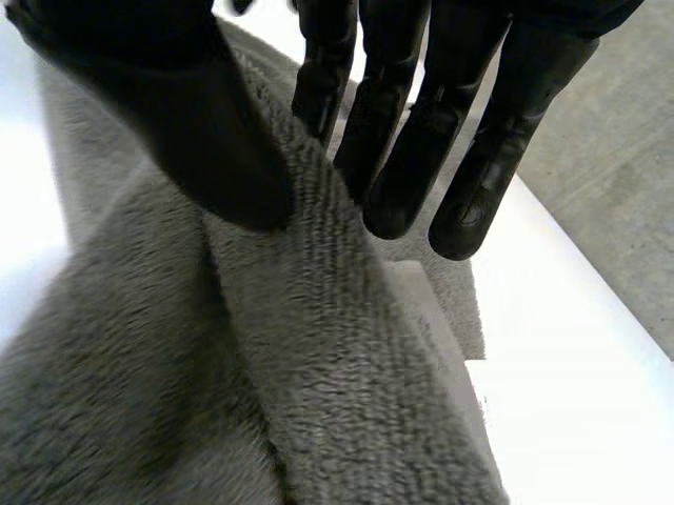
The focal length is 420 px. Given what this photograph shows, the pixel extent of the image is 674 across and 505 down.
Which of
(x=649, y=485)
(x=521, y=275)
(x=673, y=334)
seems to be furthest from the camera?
(x=673, y=334)

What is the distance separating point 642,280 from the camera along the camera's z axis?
56.4cm

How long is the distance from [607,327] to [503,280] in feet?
0.591

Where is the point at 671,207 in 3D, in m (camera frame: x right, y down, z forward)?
(0.448, -0.055, 0.544)

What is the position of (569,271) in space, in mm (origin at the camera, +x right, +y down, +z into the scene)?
(286, 28, 500)

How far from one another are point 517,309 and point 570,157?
397 millimetres

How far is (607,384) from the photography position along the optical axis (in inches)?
14.22

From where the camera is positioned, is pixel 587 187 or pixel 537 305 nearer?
pixel 537 305

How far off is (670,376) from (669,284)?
0.439ft

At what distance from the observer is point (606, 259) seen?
23.41 inches

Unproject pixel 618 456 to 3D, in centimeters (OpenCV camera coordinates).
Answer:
(21.1, 15.4, 30.4)

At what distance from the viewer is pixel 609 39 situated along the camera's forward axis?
23.44 inches

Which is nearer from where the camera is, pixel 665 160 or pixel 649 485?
pixel 649 485

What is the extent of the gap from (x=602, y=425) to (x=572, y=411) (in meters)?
0.032

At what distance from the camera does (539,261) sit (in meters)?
0.454

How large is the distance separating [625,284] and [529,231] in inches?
7.88

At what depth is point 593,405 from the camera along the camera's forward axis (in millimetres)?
327

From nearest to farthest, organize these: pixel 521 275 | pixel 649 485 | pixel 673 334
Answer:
pixel 649 485 < pixel 521 275 < pixel 673 334

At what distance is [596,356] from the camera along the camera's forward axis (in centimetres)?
38.4

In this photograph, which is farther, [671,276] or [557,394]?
[671,276]

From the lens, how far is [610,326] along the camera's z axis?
46.0 centimetres

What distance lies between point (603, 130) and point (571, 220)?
13.6 centimetres

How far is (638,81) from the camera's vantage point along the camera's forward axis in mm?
571
